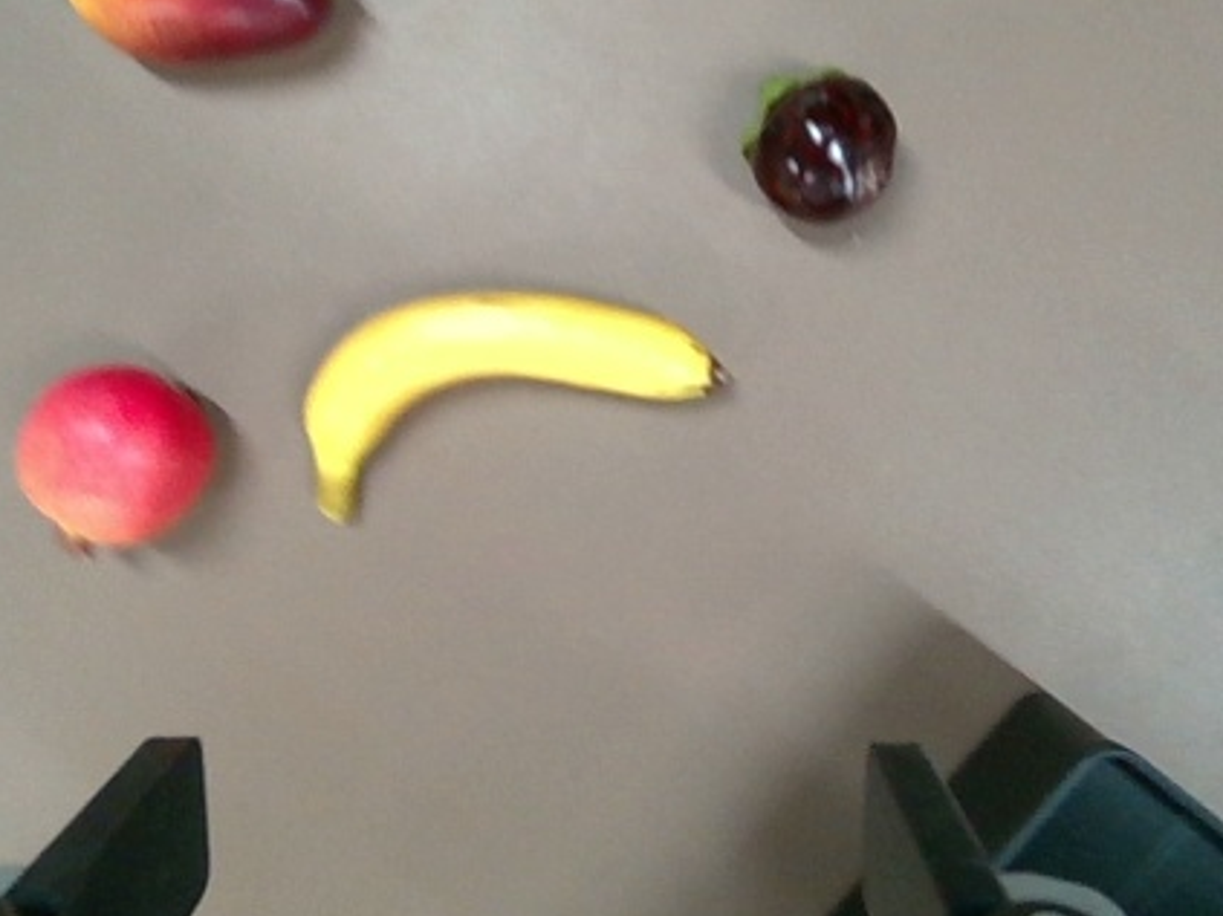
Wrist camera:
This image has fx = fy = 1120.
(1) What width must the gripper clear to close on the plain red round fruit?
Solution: 8.1 centimeters
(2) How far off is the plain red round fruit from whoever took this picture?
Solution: 47.1 centimeters
